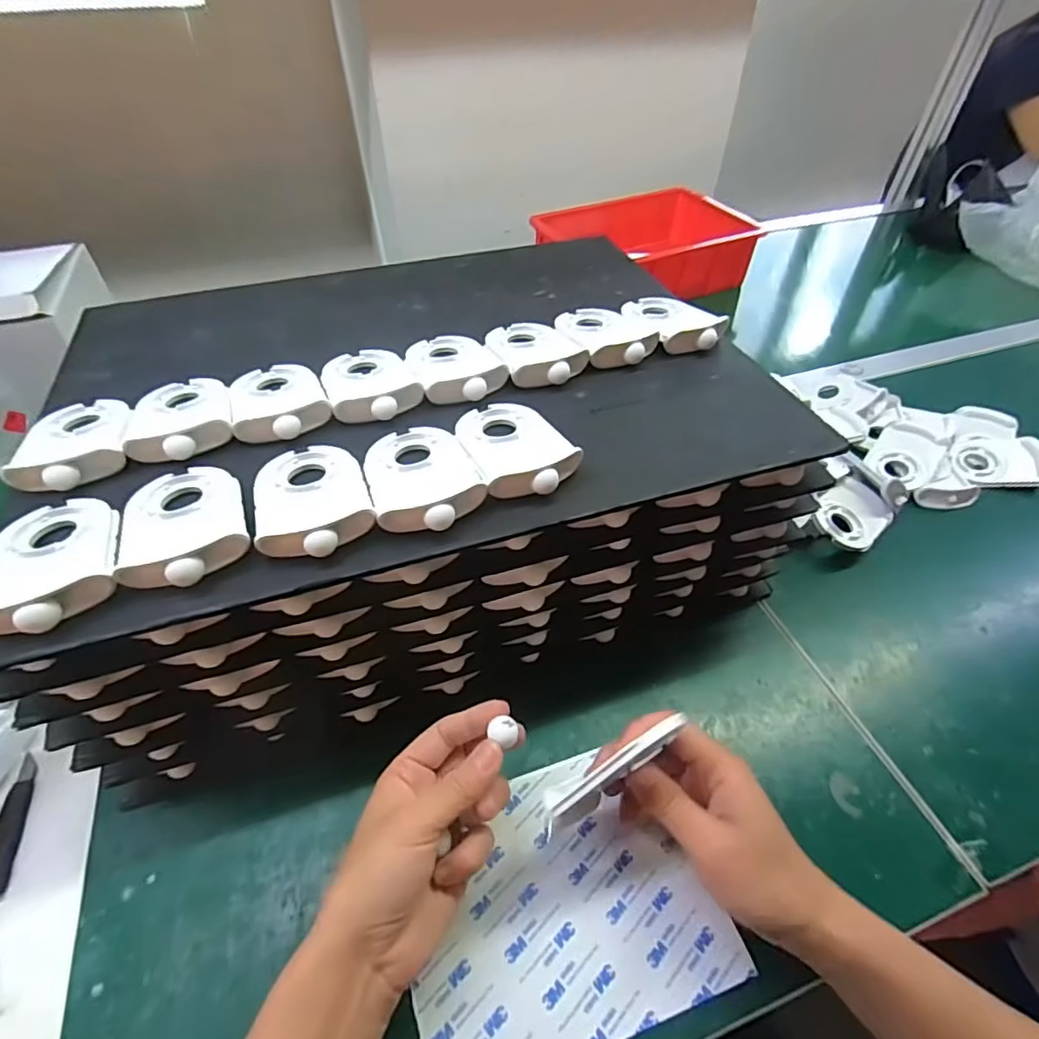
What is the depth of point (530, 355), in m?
0.397
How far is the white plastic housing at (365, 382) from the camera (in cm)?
37.4
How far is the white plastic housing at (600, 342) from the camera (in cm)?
42.5
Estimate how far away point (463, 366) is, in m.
0.384
